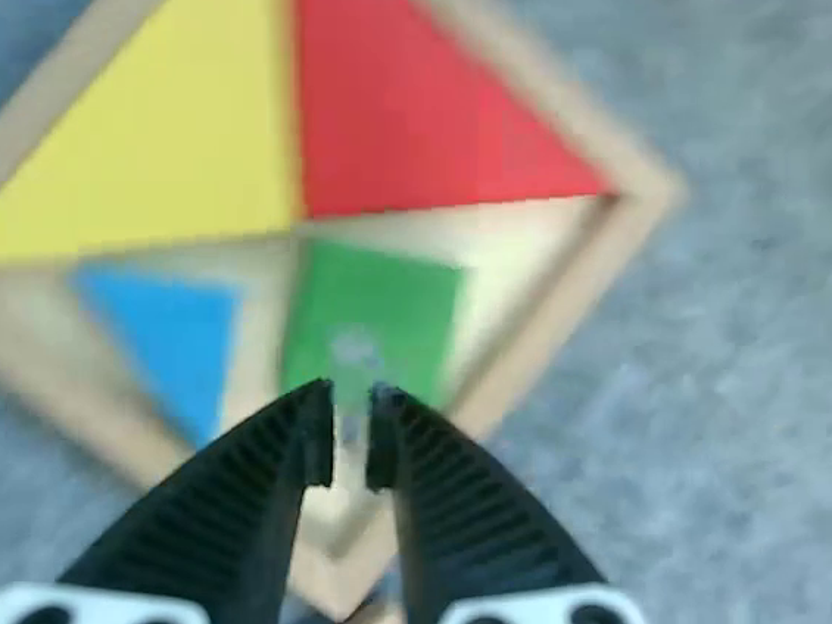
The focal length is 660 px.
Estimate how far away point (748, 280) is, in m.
0.17
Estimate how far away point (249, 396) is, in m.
0.14
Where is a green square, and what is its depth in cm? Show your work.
Location: (371, 311)
Edges: (290, 316), (448, 342)
Span in pixels = sqrt((448 - 290)^2 + (342 - 316)^2) = 160 px
True span: about 3.6 cm
Depth = focal length * true span / span in pixels = 660 * 3.6 / 160 = 14.8 cm
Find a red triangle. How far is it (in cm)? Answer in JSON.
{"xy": [411, 127], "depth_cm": 14.1}
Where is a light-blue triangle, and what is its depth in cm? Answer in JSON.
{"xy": [173, 325], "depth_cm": 14.1}
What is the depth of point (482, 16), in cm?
14.2
